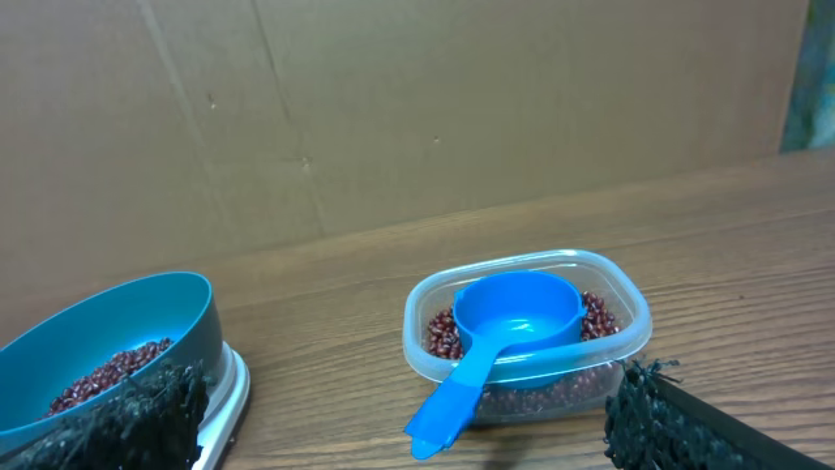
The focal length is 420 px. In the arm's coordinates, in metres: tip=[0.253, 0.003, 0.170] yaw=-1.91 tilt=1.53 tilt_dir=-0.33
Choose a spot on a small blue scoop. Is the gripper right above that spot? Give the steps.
Small blue scoop: at (517, 311)
Spot straight below the gripper: below the picture
Offset right in the picture ~ 0.052 m
Offset up in the picture ~ 0.203 m
Picture right, in the arm's axes = (cos(yaw), sin(yaw)) = (cos(-1.91), sin(-1.91)) = (-0.333, -0.943)
Picture up, in the arm's axes = (-sin(yaw), cos(yaw)) = (0.943, -0.333)
Move = offset right * picture right + offset up * picture up = 0.052 * (-0.333, -0.943) + 0.203 * (0.943, -0.333) = (0.174, -0.117) m
Target = tip + move = (0.253, 0.003) + (0.174, -0.117) = (0.427, -0.114) m
Distance to move = sqrt(0.174**2 + (-0.117)**2) = 0.210 m
Lined up (within 0.02 m)? 0.210 >= 0.02, so no
